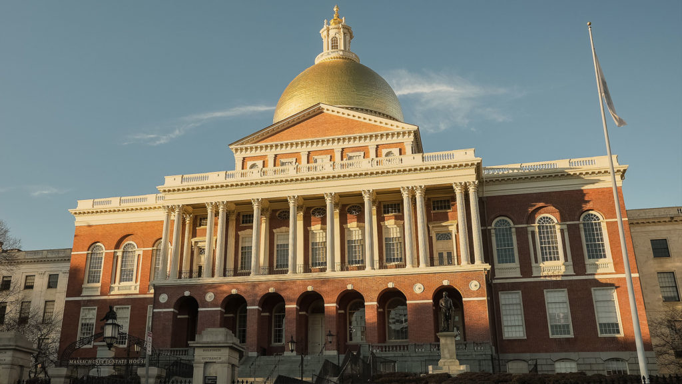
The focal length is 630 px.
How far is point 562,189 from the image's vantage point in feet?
152

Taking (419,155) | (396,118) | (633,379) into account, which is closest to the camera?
(633,379)

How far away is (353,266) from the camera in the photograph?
45656 mm

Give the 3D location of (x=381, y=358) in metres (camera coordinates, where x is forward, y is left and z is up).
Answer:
(37.50, -2.38, -9.82)

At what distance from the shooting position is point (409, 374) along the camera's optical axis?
30.7m

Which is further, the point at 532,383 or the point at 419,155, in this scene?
the point at 419,155

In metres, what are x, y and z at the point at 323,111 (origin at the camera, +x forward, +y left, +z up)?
(51.69, 1.44, 6.54)

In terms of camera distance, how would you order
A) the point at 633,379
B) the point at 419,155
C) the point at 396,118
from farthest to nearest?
the point at 396,118 → the point at 419,155 → the point at 633,379

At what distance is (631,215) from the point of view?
54.2m

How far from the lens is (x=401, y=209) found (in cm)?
4700

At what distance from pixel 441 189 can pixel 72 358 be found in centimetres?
2839

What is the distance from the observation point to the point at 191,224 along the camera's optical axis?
49719 millimetres

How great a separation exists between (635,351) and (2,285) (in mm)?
55969

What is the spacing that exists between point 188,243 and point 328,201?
11.9 meters

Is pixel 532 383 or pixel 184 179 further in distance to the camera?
pixel 184 179

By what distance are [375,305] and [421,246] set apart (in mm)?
5078

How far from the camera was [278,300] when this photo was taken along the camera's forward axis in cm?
4691

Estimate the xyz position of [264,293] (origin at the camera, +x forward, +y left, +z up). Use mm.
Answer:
(44125, 5304, -7064)

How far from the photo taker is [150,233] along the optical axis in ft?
172

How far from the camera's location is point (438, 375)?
2806 cm

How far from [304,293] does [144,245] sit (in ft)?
53.2

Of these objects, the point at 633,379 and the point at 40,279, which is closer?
the point at 633,379

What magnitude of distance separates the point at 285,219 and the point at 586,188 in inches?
878
